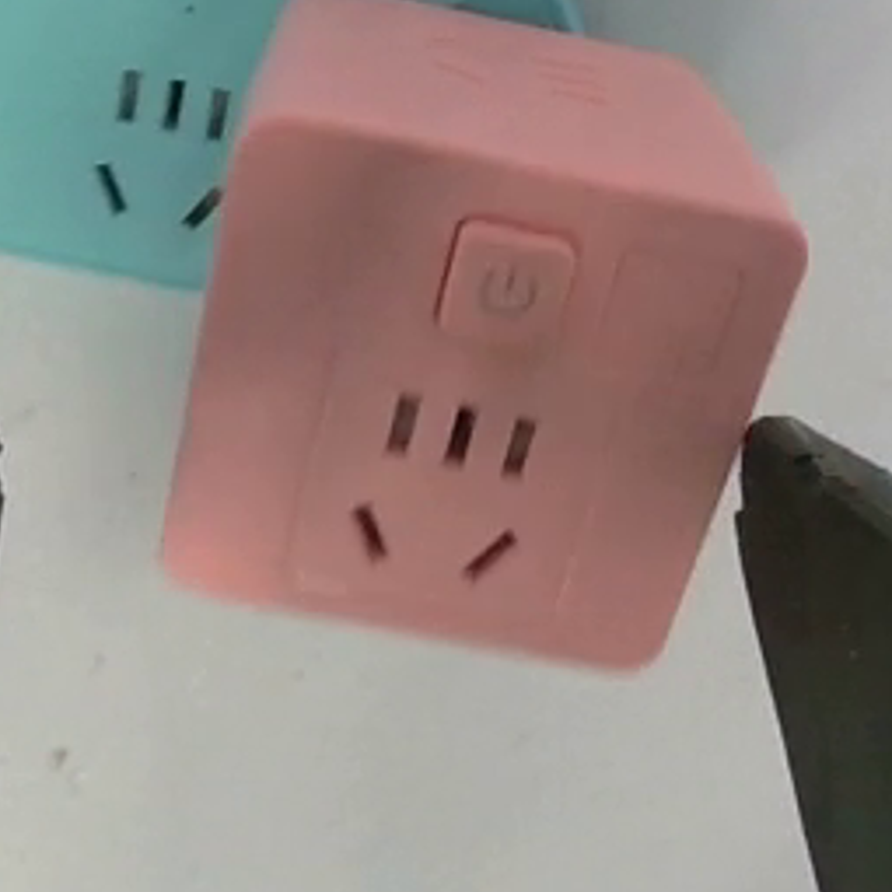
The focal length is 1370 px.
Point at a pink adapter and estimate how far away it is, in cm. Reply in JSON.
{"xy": [512, 260], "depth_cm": 13.6}
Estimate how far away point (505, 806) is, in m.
0.253
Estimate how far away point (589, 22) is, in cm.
22.6
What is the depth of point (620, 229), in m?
0.136
